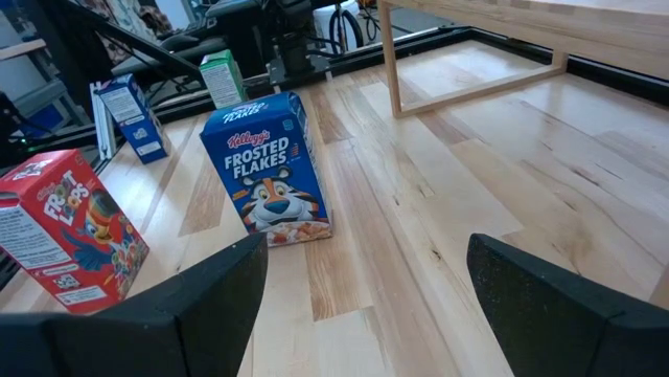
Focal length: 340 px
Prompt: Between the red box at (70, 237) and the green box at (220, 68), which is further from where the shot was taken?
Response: the green box

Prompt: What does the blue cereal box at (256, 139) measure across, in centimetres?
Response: 7.5 cm

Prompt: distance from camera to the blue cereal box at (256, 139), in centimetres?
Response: 25.3 cm

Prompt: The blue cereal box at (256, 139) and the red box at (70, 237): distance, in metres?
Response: 0.163 m

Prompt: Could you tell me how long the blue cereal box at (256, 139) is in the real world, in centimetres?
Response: 12.6 cm

